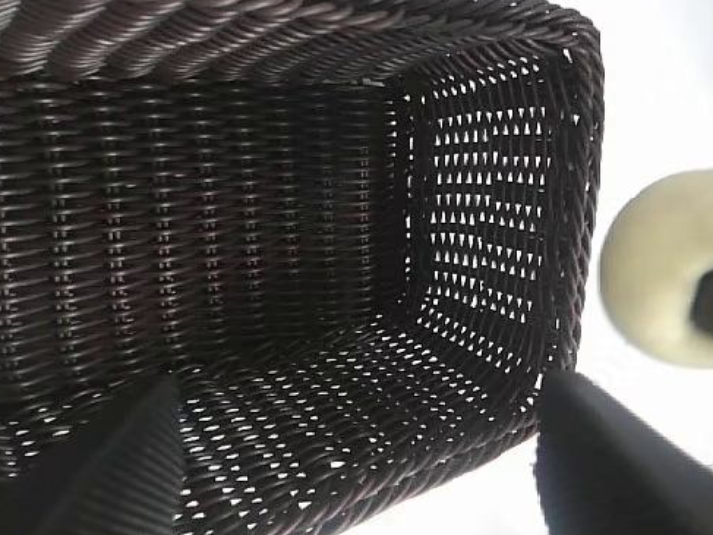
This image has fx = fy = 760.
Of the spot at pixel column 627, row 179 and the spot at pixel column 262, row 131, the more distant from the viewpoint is the spot at pixel column 627, row 179.
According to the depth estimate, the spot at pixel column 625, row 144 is 510 mm from the camera.
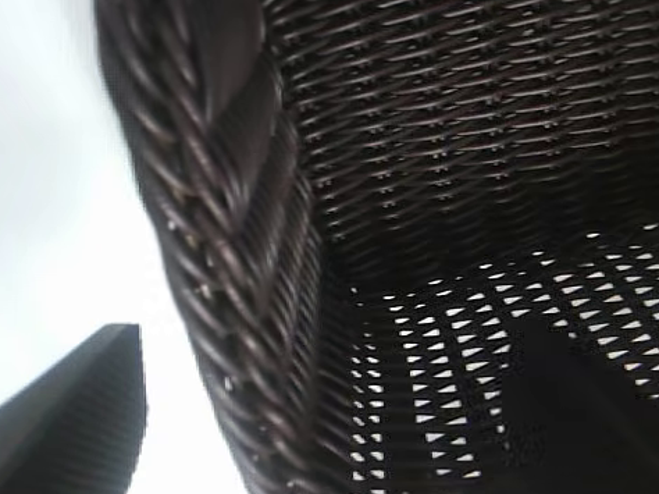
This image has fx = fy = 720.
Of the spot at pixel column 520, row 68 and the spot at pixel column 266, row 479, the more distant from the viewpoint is the spot at pixel column 520, row 68.
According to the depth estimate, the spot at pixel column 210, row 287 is 139 mm from the camera.
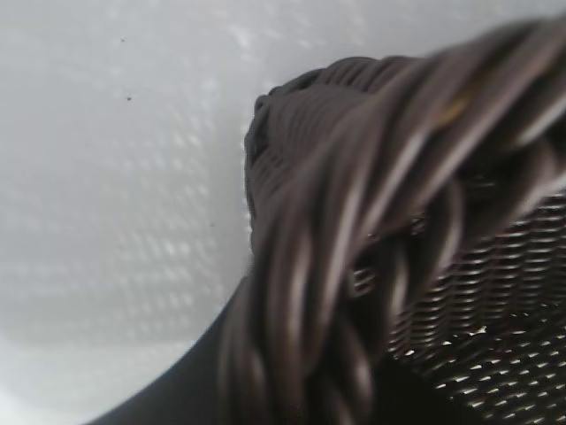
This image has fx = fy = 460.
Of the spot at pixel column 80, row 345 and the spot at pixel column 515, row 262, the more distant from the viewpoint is the spot at pixel column 515, row 262.
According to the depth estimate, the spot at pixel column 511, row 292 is 207 mm from the camera.
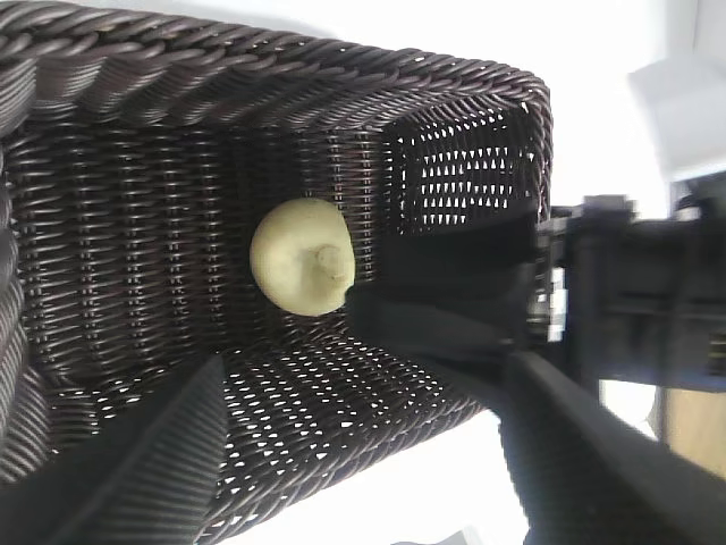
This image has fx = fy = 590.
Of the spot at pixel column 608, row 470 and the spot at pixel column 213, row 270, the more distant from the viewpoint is the spot at pixel column 213, row 270.
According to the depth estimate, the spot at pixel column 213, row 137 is 288 mm from the camera.
